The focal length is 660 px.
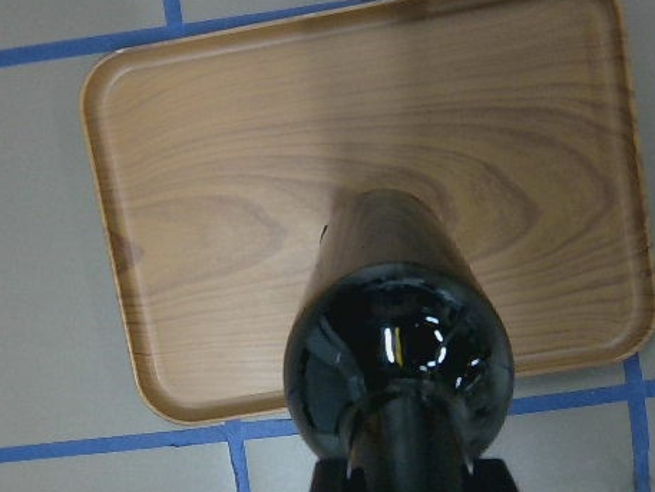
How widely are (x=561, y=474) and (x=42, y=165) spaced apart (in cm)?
36.6

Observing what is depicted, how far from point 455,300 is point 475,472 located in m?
0.060

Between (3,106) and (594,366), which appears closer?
(594,366)

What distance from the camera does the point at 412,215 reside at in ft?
0.982

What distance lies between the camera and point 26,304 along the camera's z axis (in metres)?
0.418

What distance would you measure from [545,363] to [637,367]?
5.5cm

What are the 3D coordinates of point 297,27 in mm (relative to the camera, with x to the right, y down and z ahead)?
(-17, -125, 385)

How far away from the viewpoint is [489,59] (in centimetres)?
37.7

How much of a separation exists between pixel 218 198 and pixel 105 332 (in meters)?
0.110

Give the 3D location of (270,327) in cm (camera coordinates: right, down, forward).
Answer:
(-3.5, 5.0, 40.3)

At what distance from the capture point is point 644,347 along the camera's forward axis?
0.384m

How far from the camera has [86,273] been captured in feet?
1.353

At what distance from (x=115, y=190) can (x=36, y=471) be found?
0.188 m

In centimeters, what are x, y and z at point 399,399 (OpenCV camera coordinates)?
(1.9, 4.1, 17.6)

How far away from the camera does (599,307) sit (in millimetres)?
382

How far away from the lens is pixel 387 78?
38.3cm

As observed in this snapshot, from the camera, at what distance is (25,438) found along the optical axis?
427 millimetres

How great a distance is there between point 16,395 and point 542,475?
1.086 feet

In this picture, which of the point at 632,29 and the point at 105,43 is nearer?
the point at 632,29

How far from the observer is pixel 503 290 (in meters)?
0.387
